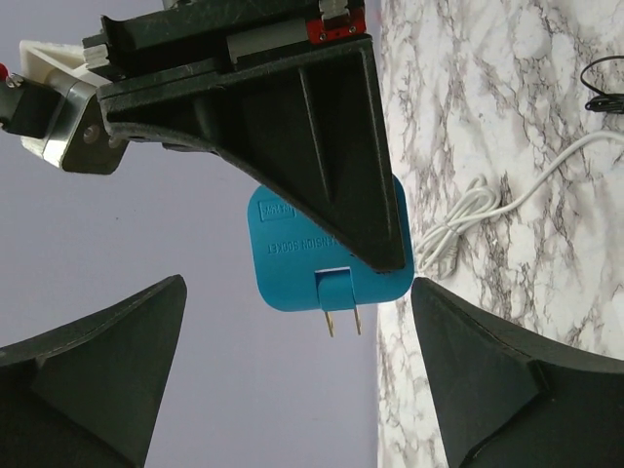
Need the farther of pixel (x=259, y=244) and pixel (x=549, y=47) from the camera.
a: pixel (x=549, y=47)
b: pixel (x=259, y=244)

a

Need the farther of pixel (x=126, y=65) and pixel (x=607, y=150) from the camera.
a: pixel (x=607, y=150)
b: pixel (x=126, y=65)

a

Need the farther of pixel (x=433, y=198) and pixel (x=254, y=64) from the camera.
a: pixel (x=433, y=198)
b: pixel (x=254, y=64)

a

